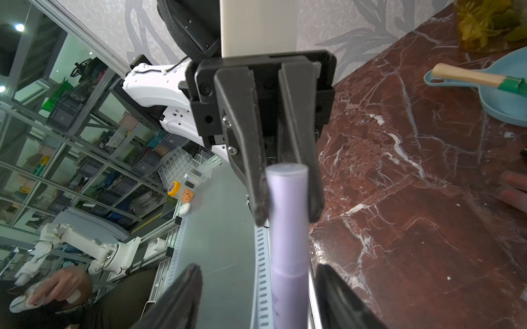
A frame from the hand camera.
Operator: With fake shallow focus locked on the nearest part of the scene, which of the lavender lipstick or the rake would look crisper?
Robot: The lavender lipstick.
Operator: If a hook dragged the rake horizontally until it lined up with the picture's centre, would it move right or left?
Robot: Left.
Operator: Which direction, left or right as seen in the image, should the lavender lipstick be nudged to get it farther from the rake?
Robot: Left.
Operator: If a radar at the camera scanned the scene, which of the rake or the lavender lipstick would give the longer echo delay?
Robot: The rake.
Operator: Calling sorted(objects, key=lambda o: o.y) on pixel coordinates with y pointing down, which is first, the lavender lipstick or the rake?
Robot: The rake.
